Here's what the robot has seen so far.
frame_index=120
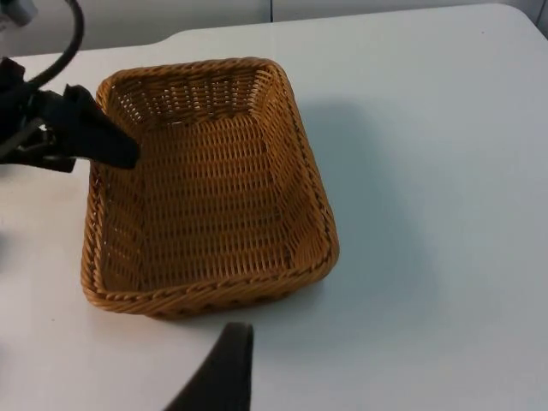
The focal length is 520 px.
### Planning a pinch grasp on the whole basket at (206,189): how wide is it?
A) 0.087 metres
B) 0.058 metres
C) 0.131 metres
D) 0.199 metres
D

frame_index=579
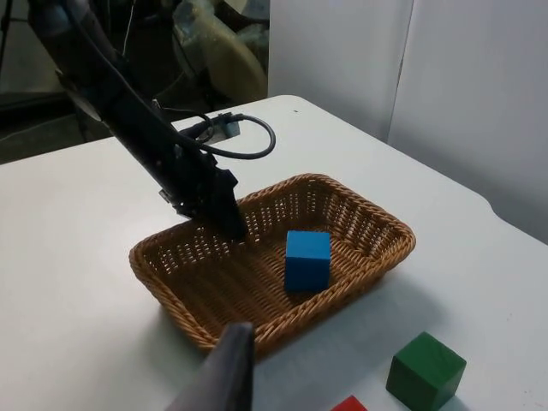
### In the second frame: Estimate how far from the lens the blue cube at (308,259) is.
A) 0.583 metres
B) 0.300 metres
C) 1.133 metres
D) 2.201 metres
A

